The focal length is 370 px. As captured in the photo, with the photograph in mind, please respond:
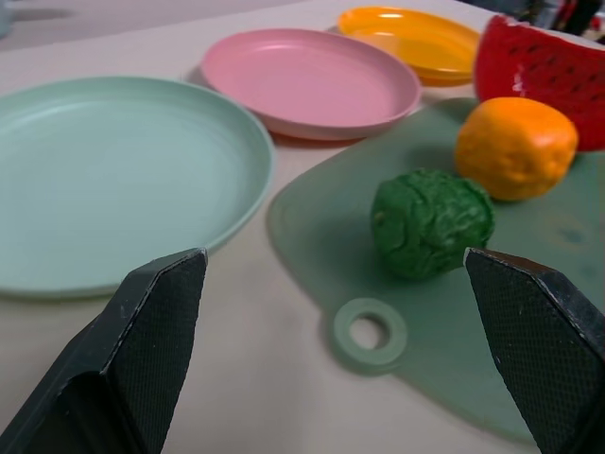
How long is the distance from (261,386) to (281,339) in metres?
0.02

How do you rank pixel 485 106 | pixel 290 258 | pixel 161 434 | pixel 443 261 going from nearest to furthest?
pixel 161 434 → pixel 443 261 → pixel 290 258 → pixel 485 106

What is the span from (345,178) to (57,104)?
211 mm

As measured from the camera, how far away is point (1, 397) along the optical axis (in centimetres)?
14.3

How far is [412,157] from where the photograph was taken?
28.9 centimetres

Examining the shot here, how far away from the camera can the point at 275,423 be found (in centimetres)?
14.7

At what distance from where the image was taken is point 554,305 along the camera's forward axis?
0.07m

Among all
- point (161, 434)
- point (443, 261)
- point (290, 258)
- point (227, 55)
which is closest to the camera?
point (161, 434)

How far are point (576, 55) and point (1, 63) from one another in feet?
1.58

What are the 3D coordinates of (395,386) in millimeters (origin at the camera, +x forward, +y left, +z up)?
(163, -40, -69)

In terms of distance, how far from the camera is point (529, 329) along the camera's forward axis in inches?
2.94

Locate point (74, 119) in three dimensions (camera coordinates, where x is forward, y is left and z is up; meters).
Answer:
(0.261, 0.162, 0.077)

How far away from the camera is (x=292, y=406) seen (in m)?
0.15

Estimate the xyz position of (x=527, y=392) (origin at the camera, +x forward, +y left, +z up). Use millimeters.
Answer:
(76, -46, -33)

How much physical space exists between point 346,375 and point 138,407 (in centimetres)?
11.6

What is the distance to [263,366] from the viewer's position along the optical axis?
16.3cm

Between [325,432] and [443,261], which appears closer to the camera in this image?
[325,432]

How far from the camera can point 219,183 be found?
23.8 centimetres

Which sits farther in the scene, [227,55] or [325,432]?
[227,55]

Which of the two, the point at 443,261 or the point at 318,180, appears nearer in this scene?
the point at 443,261

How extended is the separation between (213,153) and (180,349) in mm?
195

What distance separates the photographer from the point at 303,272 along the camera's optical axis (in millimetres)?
199

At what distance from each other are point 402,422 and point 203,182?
174mm
